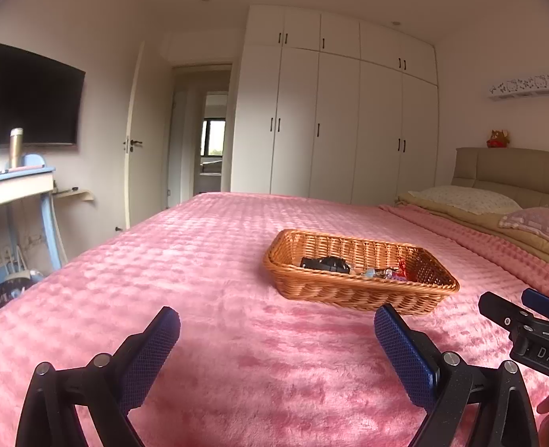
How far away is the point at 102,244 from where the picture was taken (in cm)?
47.1

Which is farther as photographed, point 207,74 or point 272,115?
point 207,74

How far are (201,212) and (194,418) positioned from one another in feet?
2.54

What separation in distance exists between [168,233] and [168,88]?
8.933ft

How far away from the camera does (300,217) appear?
0.91 m

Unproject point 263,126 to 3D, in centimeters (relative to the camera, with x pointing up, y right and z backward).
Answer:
(86.8, -10.1, -207.4)

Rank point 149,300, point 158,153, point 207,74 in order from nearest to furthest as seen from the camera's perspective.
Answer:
point 149,300
point 158,153
point 207,74

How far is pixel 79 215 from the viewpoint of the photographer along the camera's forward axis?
141.1 cm

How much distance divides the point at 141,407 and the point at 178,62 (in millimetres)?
3192

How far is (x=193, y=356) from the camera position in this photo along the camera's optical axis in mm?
203

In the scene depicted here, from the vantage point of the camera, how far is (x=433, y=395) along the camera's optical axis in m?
0.04

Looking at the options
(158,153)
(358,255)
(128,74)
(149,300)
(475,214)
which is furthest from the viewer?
(158,153)

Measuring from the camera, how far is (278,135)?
2099mm

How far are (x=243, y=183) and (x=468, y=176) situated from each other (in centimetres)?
194.6

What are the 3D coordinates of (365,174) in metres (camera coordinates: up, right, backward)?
(0.475, 0.869, -2.198)

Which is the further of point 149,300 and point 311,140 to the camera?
point 311,140

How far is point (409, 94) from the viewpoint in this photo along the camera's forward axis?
200.6 cm

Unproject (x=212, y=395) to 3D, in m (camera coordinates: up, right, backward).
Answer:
(-0.141, -0.052, -0.160)

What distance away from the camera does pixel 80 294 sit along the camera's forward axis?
0.860 feet

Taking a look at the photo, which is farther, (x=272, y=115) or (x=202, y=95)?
(x=202, y=95)

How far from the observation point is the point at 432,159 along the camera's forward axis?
2.16 metres

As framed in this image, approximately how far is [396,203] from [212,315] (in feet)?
5.55

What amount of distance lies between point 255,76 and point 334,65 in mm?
765
